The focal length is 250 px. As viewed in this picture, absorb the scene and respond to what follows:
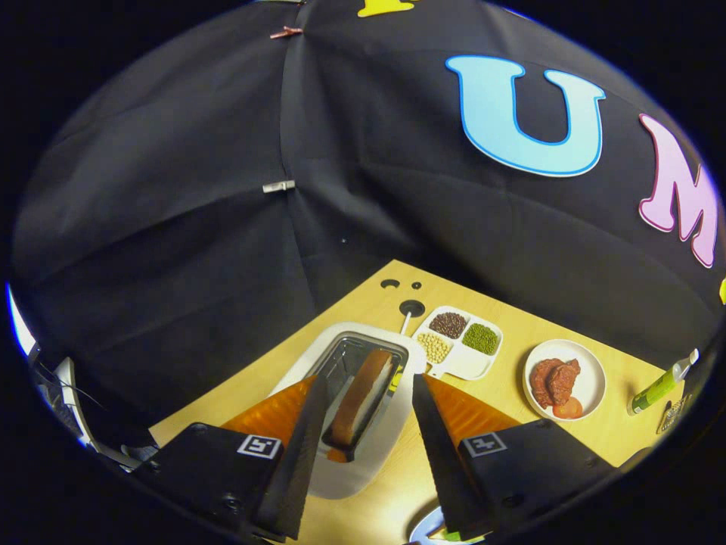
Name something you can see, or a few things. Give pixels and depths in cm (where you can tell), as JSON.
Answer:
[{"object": "round black fitting", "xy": [411, 309], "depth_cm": 52.3}, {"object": "white toaster", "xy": [367, 462], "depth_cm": 13.7}, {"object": "round white plate", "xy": [590, 378]}, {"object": "white divided dish", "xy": [469, 363], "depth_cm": 37.1}, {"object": "wooden table", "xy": [609, 443]}]

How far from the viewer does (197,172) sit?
0.521 metres

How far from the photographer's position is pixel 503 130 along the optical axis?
1.137 ft

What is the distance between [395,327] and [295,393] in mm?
380

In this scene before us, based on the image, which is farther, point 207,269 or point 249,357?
point 249,357

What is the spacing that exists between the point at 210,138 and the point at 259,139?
166 mm

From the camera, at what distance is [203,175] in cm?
54.0

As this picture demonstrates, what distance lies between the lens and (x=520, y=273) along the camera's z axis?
1.601 feet

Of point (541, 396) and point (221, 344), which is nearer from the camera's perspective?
point (541, 396)

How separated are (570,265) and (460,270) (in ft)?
0.937

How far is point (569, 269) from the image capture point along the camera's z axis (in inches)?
15.56

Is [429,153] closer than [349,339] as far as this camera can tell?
No

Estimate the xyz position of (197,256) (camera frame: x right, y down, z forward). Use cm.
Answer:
(-49.2, -6.1, 61.5)

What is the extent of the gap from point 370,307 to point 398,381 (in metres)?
0.337

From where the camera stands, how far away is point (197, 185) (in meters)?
0.538

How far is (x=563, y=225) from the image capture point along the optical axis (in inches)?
14.48

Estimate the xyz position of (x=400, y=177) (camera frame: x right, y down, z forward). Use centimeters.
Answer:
(9.2, -27.6, 58.0)

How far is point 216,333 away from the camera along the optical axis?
0.712 metres
